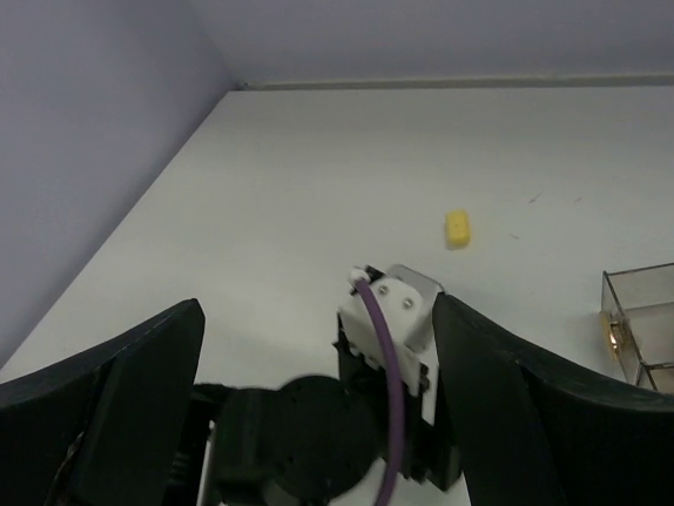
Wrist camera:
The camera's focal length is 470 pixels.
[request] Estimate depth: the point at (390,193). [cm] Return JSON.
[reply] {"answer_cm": 59.1}
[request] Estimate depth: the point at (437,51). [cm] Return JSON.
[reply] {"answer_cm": 68.5}
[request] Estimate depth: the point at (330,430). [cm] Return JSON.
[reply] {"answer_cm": 21.9}
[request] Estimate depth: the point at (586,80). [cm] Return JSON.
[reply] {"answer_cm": 58.6}
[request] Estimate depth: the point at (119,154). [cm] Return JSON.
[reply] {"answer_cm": 81.1}
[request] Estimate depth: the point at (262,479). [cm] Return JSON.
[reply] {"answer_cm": 20.4}
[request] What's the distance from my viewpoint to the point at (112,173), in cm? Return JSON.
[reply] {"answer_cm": 80.5}
